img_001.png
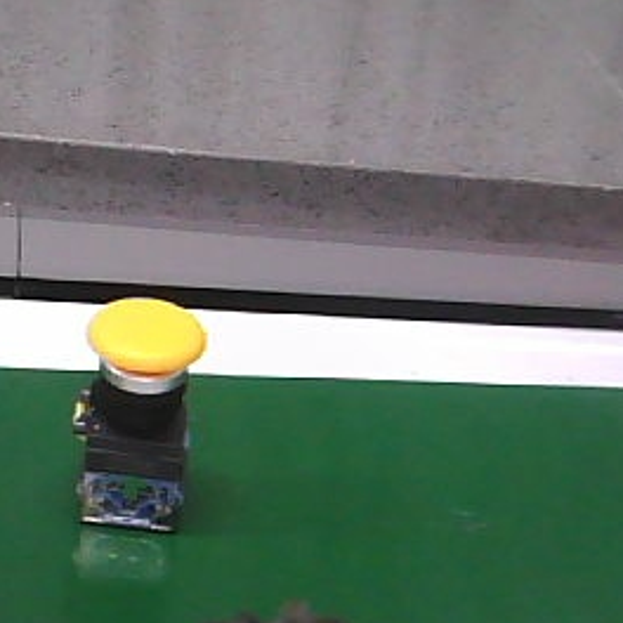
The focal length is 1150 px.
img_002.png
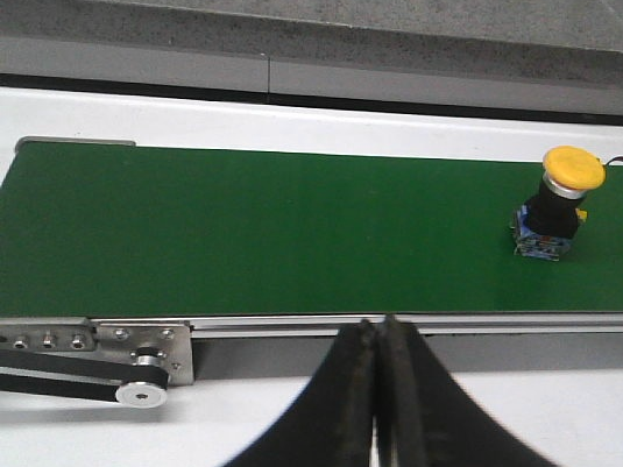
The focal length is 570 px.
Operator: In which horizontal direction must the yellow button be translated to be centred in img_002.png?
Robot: left
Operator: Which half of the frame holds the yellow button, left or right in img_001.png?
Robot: left
